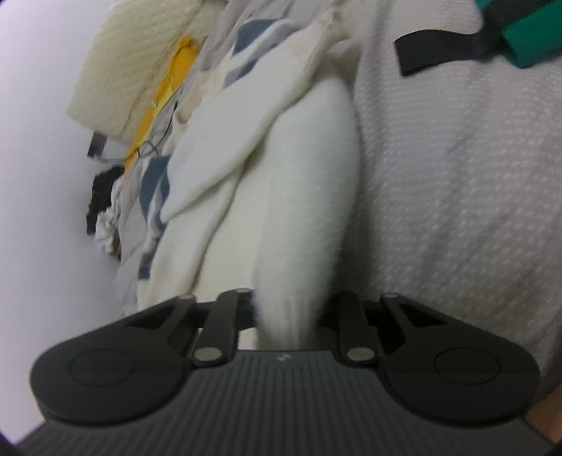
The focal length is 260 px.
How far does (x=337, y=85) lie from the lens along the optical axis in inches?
7.03

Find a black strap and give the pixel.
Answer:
[438,52]

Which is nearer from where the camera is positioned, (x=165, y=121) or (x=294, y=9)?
(x=294, y=9)

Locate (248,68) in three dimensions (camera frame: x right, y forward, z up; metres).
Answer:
(-0.050, 0.297, 0.195)

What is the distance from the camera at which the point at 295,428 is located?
0.04 m

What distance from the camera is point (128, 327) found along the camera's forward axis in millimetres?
61

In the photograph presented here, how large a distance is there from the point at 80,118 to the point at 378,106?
141.5 cm

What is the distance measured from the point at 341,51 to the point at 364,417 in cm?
26.2

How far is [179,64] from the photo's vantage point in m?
0.79

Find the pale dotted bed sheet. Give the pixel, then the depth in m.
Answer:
(456, 175), 0.110 m

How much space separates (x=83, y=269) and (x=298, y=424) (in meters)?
1.44

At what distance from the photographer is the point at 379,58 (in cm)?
17.2

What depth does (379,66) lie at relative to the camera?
0.17 metres

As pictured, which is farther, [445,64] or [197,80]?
[197,80]

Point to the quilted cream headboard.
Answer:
[116,70]

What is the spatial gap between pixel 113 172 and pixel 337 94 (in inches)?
58.04

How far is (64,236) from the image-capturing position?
40.01 inches

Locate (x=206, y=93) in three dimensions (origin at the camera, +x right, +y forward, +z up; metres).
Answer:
(-0.178, 0.507, 0.276)

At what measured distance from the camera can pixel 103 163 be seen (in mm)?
1243
